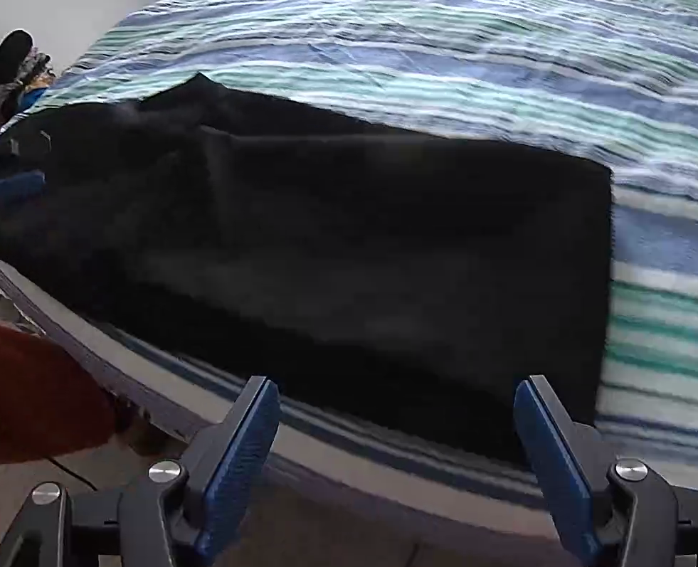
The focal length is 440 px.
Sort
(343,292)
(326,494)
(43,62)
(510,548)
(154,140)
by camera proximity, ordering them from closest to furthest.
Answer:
(510,548), (326,494), (343,292), (154,140), (43,62)

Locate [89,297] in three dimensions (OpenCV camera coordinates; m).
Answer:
(-0.167, 0.010, 0.249)

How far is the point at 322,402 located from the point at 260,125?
0.778 ft

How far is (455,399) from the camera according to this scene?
17.5cm

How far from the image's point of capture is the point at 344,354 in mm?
197

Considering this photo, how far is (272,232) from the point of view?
0.257 metres

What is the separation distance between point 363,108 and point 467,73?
0.379 ft

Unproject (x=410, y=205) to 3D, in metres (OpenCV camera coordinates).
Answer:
(0.035, -0.045, 0.252)

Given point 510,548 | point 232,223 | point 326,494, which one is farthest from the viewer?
point 232,223

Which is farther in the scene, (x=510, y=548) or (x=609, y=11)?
(x=609, y=11)

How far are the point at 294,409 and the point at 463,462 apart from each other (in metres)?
0.077

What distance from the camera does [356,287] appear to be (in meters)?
0.221

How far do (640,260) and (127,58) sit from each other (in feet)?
2.578

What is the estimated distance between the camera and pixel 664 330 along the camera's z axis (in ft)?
0.564

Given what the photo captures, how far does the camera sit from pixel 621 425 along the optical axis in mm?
154

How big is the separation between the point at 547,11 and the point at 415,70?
29.3cm

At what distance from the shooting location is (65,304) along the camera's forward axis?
258 millimetres

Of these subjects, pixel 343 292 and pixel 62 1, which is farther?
pixel 62 1

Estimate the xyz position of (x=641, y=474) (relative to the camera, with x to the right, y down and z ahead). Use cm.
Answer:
(5.5, 3.8, 6.6)

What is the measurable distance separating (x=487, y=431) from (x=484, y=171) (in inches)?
5.79

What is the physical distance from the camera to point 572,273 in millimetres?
201

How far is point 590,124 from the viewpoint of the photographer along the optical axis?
11.56 inches

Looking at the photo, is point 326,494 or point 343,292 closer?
point 326,494
